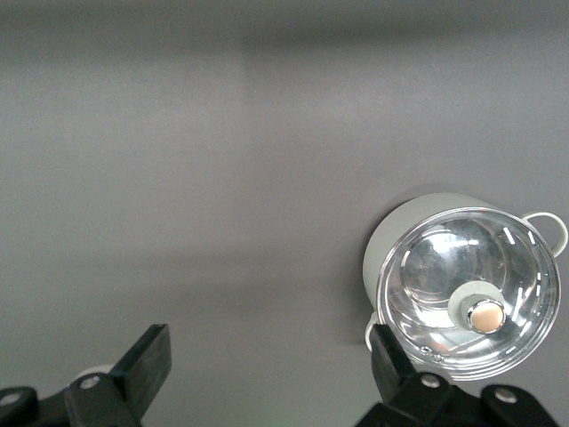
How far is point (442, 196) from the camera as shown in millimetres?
529

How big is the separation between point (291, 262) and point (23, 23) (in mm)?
591

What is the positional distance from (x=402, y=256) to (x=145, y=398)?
0.474 metres

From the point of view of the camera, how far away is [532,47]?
1.691 ft

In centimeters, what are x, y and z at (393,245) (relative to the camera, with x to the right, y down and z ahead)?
(14.1, 4.0, 45.6)

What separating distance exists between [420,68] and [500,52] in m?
0.120

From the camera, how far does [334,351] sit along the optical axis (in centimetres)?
62.9

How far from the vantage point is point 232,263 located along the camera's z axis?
2.001ft

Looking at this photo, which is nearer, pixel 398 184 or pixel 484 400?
pixel 484 400

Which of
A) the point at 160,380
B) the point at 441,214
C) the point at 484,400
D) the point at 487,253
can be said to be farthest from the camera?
the point at 487,253

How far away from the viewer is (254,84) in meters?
0.552

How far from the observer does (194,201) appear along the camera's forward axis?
23.36 inches

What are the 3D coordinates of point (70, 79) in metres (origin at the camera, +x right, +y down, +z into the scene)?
(-0.361, -0.226, 0.569)

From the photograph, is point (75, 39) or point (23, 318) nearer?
point (75, 39)

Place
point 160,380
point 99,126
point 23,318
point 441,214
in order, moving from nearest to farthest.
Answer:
point 160,380, point 441,214, point 99,126, point 23,318

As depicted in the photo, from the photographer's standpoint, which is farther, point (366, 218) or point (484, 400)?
point (366, 218)

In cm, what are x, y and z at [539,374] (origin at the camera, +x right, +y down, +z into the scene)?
(45.2, 28.7, 61.1)

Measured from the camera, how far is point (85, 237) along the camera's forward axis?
0.619 meters

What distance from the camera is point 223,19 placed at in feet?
1.760

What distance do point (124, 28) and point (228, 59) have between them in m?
0.174

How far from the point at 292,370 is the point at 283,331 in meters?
0.082

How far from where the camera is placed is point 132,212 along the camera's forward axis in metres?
0.604

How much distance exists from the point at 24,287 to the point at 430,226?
723mm
